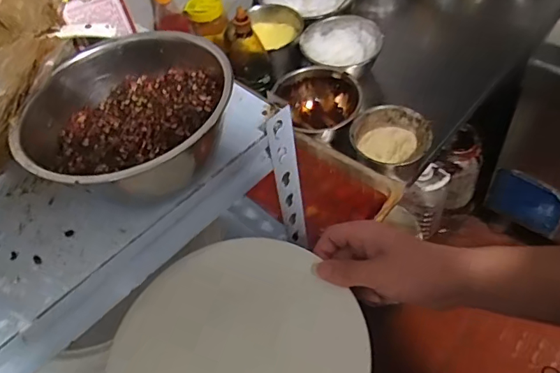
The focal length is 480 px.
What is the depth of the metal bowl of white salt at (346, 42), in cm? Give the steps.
Opposite edges: (299, 42), (383, 42)
Real size ≈ 18.1 cm
Apparent size = 383 - 299 = 84 px
Distance from the camera = focal length · real size / apparent size = 480 · 18.1 / 84 = 103.4 cm
